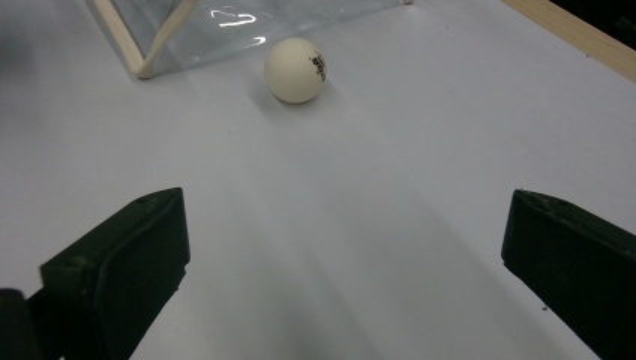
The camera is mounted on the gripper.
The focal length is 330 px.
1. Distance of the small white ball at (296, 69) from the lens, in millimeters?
about 192 millimeters
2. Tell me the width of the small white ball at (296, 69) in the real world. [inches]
about 1.5 inches
